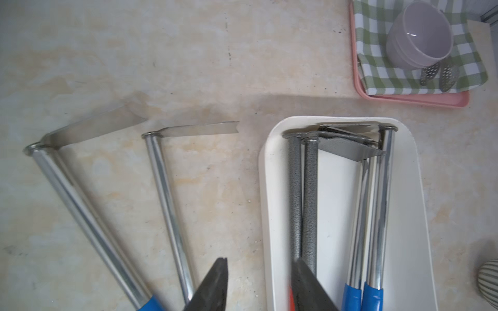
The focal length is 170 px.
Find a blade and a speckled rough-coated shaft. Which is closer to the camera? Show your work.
Blade: pixel (225, 127), depth ≈ 29.5 cm
Speckled rough-coated shaft: pixel (310, 207), depth ≈ 25.2 cm
Comparison: 25.2 < 29.5
Answer: speckled rough-coated shaft
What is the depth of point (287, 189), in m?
0.302
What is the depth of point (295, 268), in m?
0.081
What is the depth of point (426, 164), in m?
0.376
